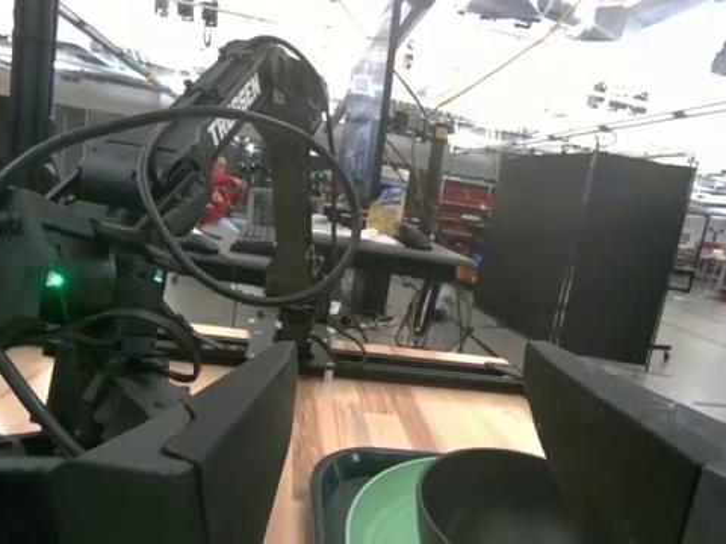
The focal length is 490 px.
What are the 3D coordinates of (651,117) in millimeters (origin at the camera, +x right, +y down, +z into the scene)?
(2815, -1514, 4747)

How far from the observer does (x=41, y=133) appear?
0.608 metres

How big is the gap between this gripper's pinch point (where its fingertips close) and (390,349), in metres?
0.745

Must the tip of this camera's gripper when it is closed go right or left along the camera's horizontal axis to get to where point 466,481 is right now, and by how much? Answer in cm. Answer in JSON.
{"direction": "right", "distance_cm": 6.5}

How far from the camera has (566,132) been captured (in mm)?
4970

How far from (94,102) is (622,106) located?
5.078m

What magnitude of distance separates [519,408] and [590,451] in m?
0.677

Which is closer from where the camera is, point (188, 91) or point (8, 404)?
point (188, 91)

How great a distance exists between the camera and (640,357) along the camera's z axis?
3.988m

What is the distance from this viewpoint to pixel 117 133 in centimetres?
32.2

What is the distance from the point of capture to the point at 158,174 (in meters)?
0.301

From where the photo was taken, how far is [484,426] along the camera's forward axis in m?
0.631

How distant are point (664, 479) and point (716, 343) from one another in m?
6.420

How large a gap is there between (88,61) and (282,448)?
5452 millimetres

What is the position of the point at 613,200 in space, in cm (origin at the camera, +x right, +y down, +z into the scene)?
(193.4, -55.5, 376.5)

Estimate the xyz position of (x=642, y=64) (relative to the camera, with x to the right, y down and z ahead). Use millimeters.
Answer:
(2642, -1968, 4598)

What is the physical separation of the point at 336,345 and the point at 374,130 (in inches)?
20.43

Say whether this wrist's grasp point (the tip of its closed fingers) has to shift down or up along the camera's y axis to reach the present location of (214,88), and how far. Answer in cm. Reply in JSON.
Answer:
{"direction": "up", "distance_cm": 16.1}

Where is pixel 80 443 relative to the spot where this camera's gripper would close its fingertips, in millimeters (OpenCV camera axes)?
(-177, 82, 178)

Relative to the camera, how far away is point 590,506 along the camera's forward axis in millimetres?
80

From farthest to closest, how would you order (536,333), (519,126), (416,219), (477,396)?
(519,126), (536,333), (416,219), (477,396)

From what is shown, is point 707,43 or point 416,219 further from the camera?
point 707,43

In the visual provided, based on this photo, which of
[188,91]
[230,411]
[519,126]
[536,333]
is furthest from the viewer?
[519,126]

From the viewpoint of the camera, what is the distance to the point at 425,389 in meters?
0.729

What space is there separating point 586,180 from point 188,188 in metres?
3.999

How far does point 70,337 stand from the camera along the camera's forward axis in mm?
272

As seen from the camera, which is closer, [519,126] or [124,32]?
[124,32]
